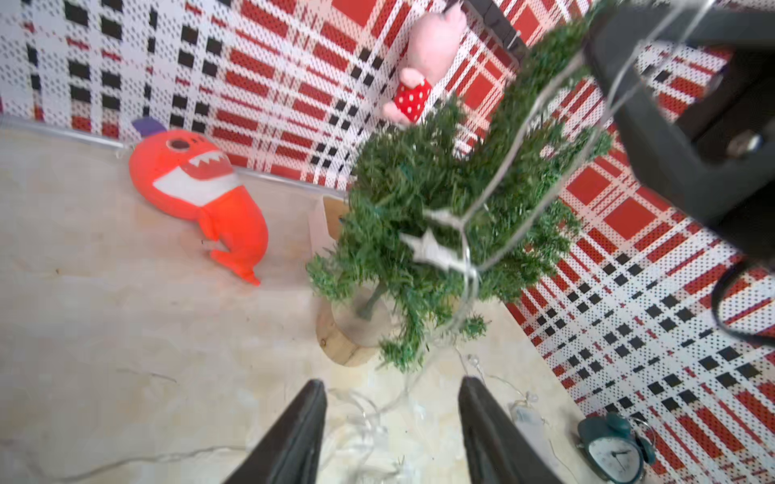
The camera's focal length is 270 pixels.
**Question:** If the camera's view of one object were obstructed by the other after lining them up, which would be getting obstructed, the tree or the orange shark plush?
**Answer:** the orange shark plush

**Question:** Suppose the picture is spun 180°: on which side of the tree does the orange shark plush land, right or left?
**Answer:** right

**Question:** Suppose I flip the picture like a mirror. Where does the tree land relative to the orange shark plush: right or left?
**Answer:** left

